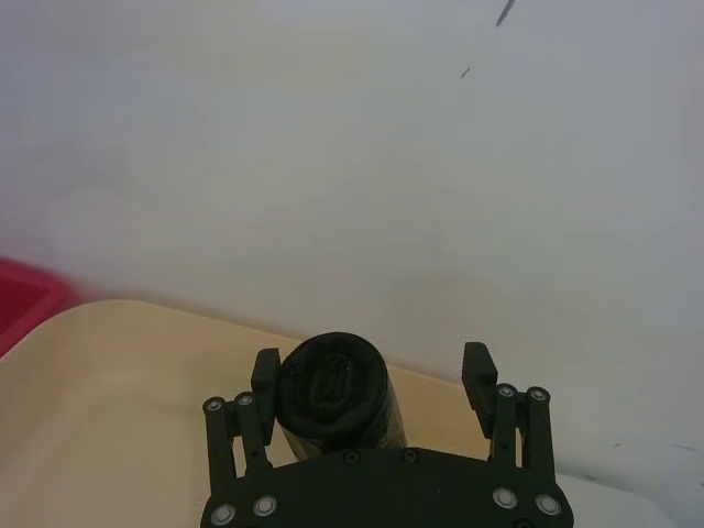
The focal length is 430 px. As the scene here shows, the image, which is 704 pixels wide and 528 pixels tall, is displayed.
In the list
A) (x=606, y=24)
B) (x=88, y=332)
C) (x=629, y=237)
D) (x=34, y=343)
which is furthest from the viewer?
(x=88, y=332)

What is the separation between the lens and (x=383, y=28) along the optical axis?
191 millimetres

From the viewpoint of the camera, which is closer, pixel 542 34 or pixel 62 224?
pixel 542 34

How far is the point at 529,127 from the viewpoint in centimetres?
20.4

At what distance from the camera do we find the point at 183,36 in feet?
0.69

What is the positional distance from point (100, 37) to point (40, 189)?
132 millimetres

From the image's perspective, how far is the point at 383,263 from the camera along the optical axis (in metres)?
0.27

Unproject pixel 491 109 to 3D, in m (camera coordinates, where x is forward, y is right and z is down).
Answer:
(0.203, 0.064, -0.073)

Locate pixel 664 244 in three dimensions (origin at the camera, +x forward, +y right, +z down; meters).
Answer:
(0.221, 0.161, -0.010)

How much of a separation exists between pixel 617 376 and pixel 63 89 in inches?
15.03

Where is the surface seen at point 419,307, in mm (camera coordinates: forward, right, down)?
(282, 43, 28)

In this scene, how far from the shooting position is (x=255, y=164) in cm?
24.6

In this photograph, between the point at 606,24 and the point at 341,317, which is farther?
the point at 341,317

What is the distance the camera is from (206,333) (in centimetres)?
30.5

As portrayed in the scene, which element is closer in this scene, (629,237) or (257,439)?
(257,439)

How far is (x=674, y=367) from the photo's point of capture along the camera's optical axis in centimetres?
26.5

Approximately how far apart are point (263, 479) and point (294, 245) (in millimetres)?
180

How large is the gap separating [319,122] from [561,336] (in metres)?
0.20

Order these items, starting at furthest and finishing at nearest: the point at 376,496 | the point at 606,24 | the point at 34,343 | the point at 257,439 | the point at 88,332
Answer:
the point at 88,332, the point at 34,343, the point at 606,24, the point at 257,439, the point at 376,496

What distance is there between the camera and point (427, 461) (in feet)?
0.36

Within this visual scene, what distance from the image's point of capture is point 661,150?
195 mm

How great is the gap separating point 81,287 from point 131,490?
0.16 meters

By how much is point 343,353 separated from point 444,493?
2.77 inches
